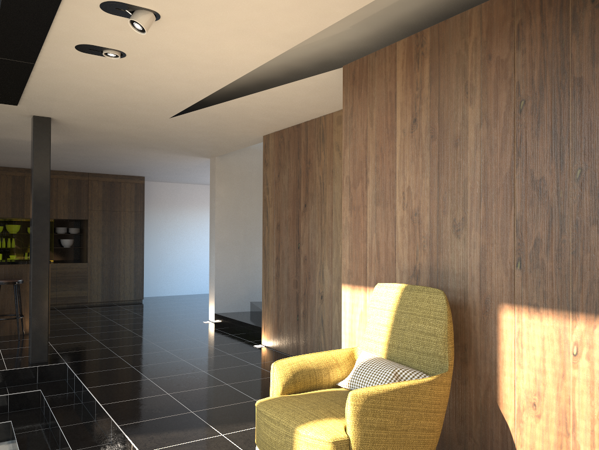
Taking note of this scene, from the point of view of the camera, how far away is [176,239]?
12.5 m

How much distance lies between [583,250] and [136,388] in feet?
12.7

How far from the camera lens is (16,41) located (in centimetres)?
348

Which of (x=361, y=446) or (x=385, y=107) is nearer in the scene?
(x=361, y=446)

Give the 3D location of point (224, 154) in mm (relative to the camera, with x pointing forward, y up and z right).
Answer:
(8523, 1265, -1225)

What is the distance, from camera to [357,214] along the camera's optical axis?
3.82m

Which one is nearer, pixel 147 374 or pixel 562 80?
pixel 562 80

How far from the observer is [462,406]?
2.99 m

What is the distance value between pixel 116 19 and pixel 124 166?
6833mm

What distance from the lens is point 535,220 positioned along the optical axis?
2.63 metres

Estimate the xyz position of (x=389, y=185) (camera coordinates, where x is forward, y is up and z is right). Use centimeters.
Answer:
(353, 32, 61)

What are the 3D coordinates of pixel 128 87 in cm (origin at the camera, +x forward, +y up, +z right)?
(457, 128, -151)

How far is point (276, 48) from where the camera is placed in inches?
143

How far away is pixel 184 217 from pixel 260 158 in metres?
4.49

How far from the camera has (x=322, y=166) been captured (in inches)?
220

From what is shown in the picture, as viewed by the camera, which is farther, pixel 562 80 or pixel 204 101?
pixel 204 101

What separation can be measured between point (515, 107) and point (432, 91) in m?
0.61

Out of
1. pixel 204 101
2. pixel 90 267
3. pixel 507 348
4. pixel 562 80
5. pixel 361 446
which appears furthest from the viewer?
pixel 90 267

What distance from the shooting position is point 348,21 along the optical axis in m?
3.93

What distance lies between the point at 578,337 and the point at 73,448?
345 centimetres

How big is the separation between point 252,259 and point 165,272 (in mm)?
4368

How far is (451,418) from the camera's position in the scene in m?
3.06

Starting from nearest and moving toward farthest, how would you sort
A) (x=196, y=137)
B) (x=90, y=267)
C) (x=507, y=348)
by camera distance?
(x=507, y=348), (x=196, y=137), (x=90, y=267)
